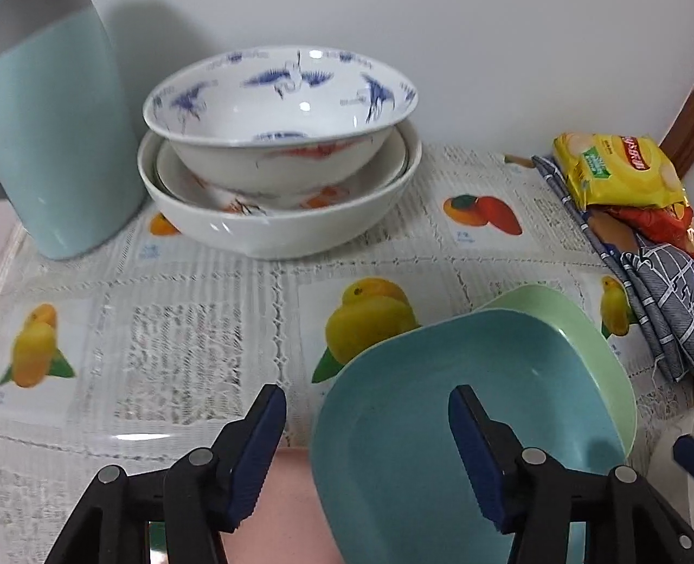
Seen from the camera, the spot at pixel <514, 224> lies at a depth of 288 mm.
Seen from the camera, the spot at pixel <320, 283> lies at a depth of 215 mm.
Seen from the camera, the spot at pixel <181, 211> lies at a depth of 156 mm.
Seen from the camera, the spot at pixel <419, 273> lies at a depth of 230 mm.
Seen from the camera, the spot at pixel <425, 143> lies at a depth of 354 mm.
Seen from the camera, the spot at pixel <391, 224> lies at a depth of 259 mm.
The spot at pixel <500, 207> appears at a camera distance of 300 mm.
